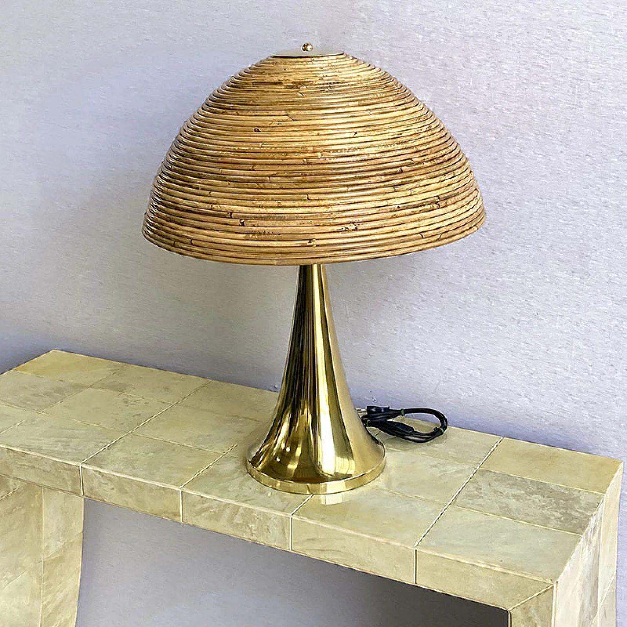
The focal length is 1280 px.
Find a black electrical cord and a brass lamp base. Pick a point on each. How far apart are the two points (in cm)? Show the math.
Black electrical cord: at (401, 427), depth ≈ 204.6 cm
Brass lamp base: at (314, 409), depth ≈ 188.5 cm
Gap in the image plane ≈ 14.6 cm
Depth gap = 204.6 - 188.5 = 16.1 cm
Distance = sqrt(gap in the image plane^2 + depth gap^2) = sqrt(14.6^2 + 16.1^2) = 21.7 cm
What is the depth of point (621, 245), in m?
1.950
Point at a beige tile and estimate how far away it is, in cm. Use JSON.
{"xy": [500, 543], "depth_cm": 175.7}
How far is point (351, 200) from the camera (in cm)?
162.6
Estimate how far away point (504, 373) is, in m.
2.091
